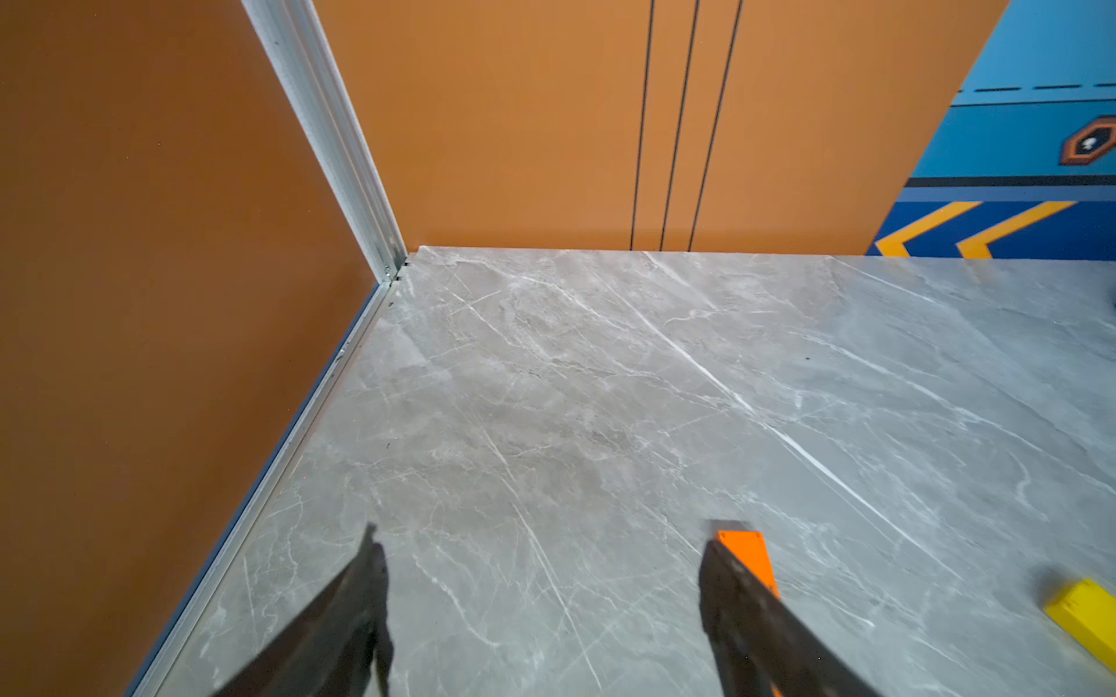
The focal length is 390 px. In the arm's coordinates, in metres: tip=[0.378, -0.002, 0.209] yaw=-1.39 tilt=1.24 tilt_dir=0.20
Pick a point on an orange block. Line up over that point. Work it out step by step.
Orange block: at (746, 543)
Spot straight below the gripper: (565, 674)
Gap right in the picture: about 0.123 m
Gap up in the picture: about 0.062 m
Picture right, in the arm's axes = (cos(yaw), sin(yaw)) = (cos(-1.39), sin(-1.39)) = (0.180, -0.984)
Picture up, in the arm's axes = (-sin(yaw), cos(yaw)) = (0.984, 0.180)
Move = gap right * picture right + gap up * picture up = 0.123 * (0.180, -0.984) + 0.062 * (0.984, 0.180) = (0.083, -0.110) m
Goal = tip + move = (0.378, -0.002) + (0.083, -0.110) = (0.461, -0.112) m
Length of the move = sqrt(0.083^2 + (-0.110)^2) = 0.138 m
Lined up already (within 0.02 m)? 0.138 >= 0.02, so no
